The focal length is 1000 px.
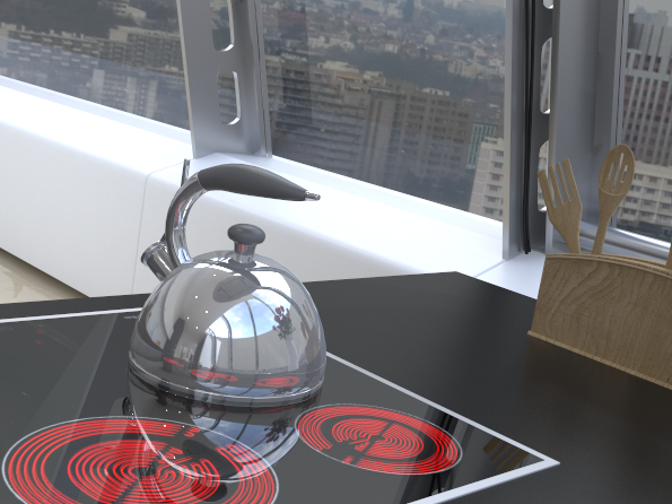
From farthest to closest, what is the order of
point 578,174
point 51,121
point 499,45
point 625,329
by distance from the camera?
point 51,121
point 499,45
point 578,174
point 625,329

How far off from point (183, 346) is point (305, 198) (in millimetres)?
199

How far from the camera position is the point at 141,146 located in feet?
13.6

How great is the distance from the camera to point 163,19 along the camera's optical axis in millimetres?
4363

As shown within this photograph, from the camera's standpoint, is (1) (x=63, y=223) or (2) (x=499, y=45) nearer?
(2) (x=499, y=45)

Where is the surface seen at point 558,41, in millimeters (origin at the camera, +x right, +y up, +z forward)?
(590, 559, 2646)

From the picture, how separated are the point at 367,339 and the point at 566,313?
0.32m

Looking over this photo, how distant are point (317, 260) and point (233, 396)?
2125mm

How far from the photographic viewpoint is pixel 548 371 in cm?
132

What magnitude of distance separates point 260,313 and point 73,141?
3.43m

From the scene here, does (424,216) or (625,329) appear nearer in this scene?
(625,329)

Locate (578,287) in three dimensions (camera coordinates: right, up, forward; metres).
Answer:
(0.35, -0.05, 1.44)

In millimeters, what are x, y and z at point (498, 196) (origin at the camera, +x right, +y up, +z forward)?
(528, 182, 3251)

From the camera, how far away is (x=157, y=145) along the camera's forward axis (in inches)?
163

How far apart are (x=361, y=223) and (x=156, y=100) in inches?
69.4

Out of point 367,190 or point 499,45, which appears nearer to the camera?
point 499,45

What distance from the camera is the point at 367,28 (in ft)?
11.3

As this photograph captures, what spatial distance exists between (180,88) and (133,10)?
439 mm

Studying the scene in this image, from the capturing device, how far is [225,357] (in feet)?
3.36

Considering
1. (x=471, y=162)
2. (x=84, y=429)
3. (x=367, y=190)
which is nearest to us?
(x=84, y=429)

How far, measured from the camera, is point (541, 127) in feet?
9.30

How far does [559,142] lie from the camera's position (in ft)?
9.08

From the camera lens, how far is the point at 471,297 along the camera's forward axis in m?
1.67
